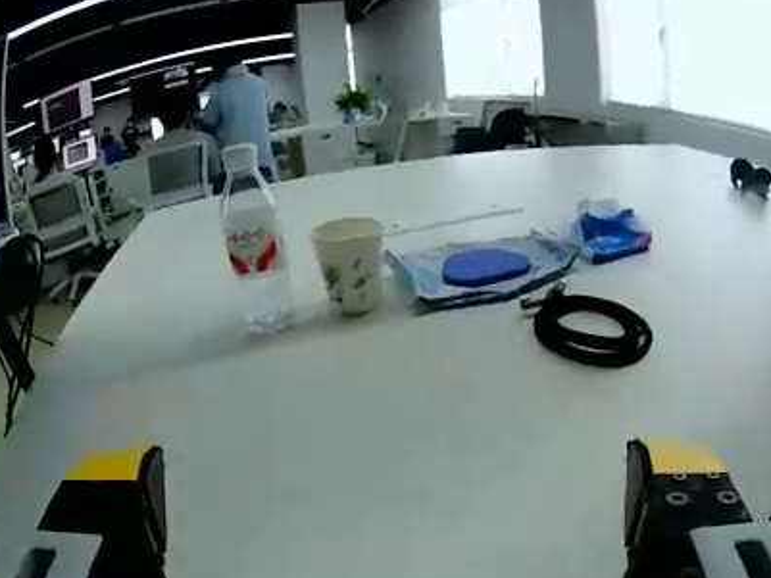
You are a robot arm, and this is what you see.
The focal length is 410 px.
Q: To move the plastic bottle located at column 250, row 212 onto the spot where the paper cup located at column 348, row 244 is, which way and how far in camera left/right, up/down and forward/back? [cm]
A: Right 8.5 centimeters, down 2.8 centimeters and forward 2.4 centimeters.
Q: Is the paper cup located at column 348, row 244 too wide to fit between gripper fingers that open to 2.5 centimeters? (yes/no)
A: Yes.
